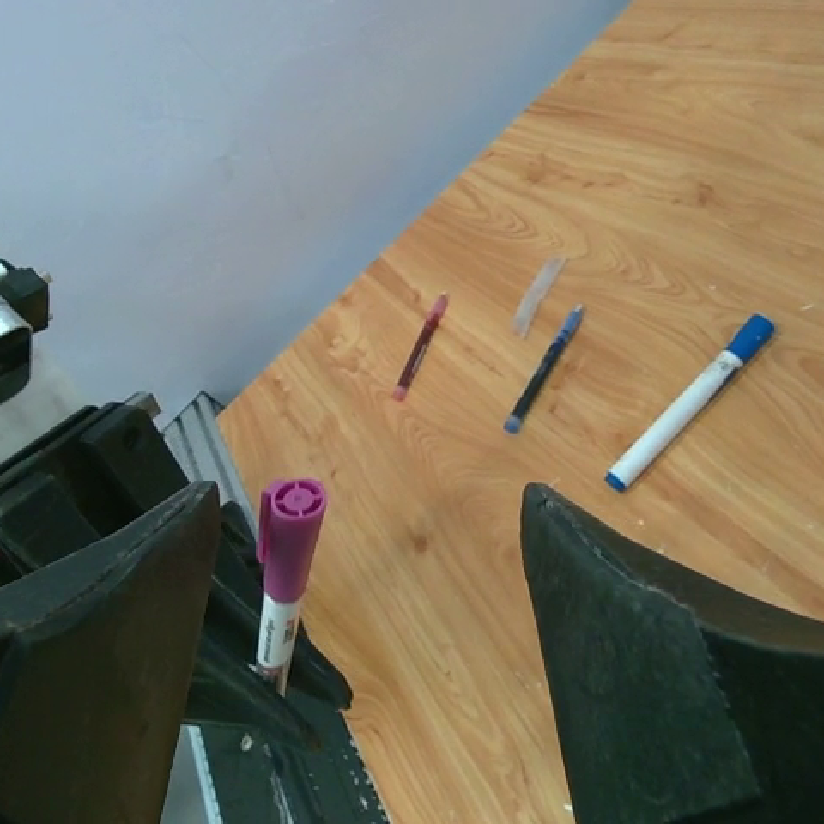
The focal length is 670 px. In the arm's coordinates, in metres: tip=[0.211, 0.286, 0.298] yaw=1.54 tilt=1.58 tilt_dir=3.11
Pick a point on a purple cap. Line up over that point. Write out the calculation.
Purple cap: pixel (294, 505)
Spot straight below the gripper: (345, 495)
Offset right in the picture ≈ -0.004 m
Offset up in the picture ≈ -0.008 m
Picture right, in the arm's axes = (cos(yaw), sin(yaw)) = (cos(1.54), sin(1.54)) = (0.031, 1.000)
Picture up, in the arm's axes = (-sin(yaw), cos(yaw)) = (-1.000, 0.031)
Move = offset right × picture right + offset up × picture up = -0.004 × (0.031, 1.000) + (-0.008) × (-1.000, 0.031) = (0.008, -0.004) m
Goal = tip + move = (0.211, 0.286) + (0.008, -0.004) = (0.219, 0.282) m
Length of the move = √(0.008² + (-0.004)²) = 0.009 m
Lined up before the move (within 0.02 m)? 0.009 < 0.02, so yes
